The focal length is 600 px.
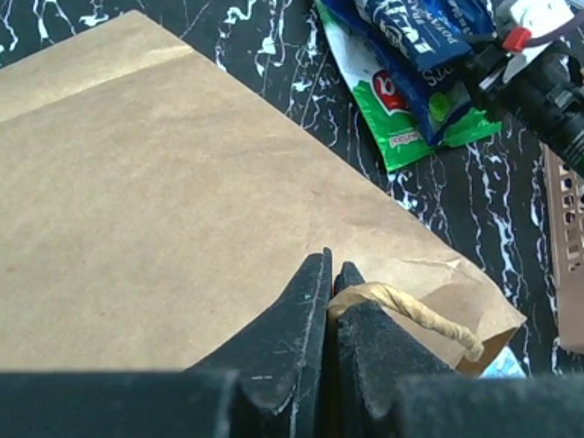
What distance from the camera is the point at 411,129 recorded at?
590 mm

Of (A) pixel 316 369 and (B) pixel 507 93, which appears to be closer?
(A) pixel 316 369

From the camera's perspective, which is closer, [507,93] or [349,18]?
[507,93]

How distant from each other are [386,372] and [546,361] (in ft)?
1.908

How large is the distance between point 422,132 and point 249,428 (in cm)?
57.1

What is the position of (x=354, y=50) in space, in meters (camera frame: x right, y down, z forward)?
(0.063, -0.169, 0.586)

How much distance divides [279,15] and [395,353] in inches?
21.25

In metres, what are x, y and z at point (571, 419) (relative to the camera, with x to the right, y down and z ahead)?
(0.015, 0.011, 0.031)

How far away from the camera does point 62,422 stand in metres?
0.033

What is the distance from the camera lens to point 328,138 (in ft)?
1.830

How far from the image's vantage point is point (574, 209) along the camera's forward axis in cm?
63.6

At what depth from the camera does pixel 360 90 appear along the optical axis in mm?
576

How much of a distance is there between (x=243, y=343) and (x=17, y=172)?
21.6 centimetres

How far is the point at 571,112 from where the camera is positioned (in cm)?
48.8

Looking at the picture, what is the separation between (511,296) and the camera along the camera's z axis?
598 mm

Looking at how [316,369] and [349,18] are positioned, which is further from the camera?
[349,18]

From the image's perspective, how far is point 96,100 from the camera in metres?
0.303
